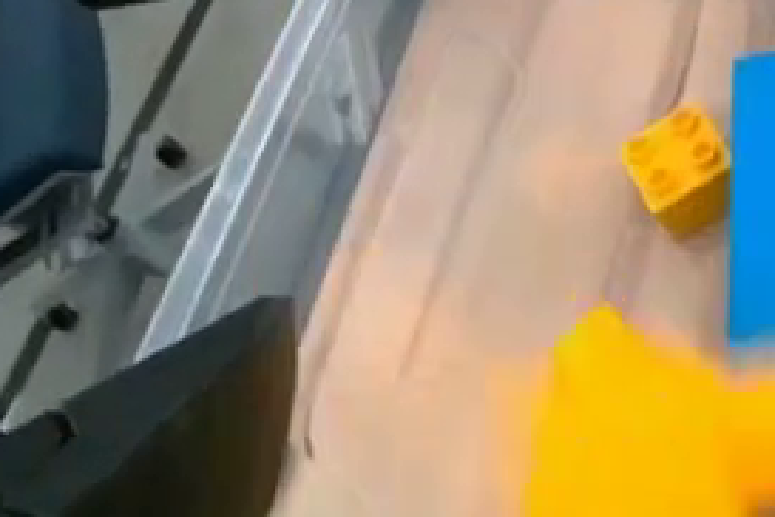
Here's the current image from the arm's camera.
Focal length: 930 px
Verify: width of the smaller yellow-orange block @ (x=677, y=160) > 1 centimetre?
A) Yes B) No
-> A
